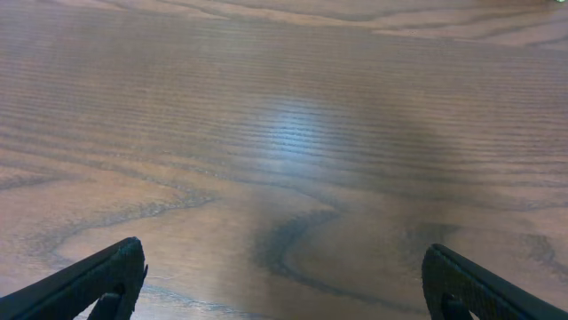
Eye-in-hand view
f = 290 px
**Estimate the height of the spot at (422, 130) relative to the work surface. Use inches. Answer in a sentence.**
Relative to the work surface, the height of the spot at (422, 130) is 0.0 inches.

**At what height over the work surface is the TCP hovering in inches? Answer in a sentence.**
The tool tip's height over the work surface is 3.3 inches.

